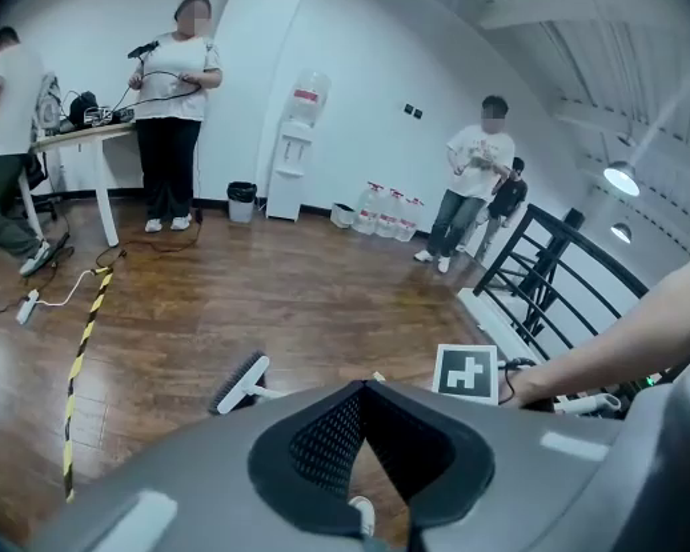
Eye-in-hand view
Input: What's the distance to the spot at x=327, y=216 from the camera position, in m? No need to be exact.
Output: The spot at x=327, y=216 sits about 2.25 m away.
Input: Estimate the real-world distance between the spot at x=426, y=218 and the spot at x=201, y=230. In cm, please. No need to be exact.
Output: It's about 249 cm.
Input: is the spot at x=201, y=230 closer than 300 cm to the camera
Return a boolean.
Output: true
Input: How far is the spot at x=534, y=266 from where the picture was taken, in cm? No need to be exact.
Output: The depth is 167 cm.
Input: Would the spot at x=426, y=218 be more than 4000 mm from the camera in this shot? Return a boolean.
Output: false
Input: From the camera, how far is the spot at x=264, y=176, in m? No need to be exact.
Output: It's roughly 1.73 m from the lens.
